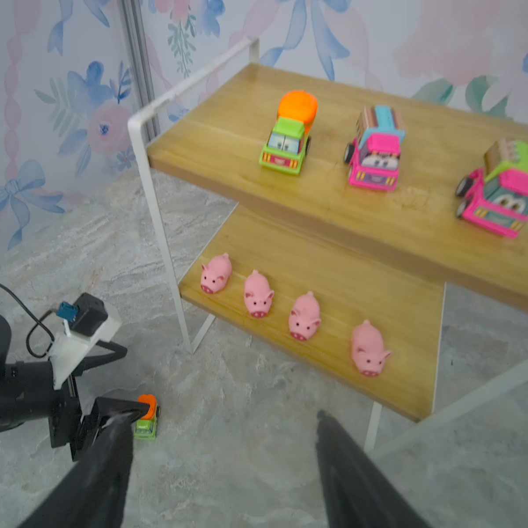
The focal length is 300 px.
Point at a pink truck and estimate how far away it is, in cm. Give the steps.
Pixel: (374, 151)
Opposite edges: (368, 188), (380, 106)
Span in pixels = √((380 - 368)² + (188 - 106)²) = 83 px
Actual span ≈ 5.5 cm
Depth = focal length × actual span / span in pixels = 300 × 5.5 / 83 = 19.9 cm
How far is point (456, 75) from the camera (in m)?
0.42
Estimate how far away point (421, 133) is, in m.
0.25
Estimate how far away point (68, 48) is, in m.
0.60
